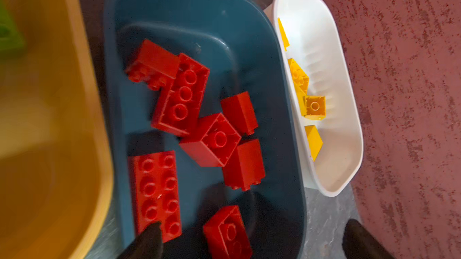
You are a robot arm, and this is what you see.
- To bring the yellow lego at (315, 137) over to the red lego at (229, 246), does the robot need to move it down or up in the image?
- down
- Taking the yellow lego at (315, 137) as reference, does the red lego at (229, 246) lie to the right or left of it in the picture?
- left
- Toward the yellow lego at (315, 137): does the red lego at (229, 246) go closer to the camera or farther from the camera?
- farther
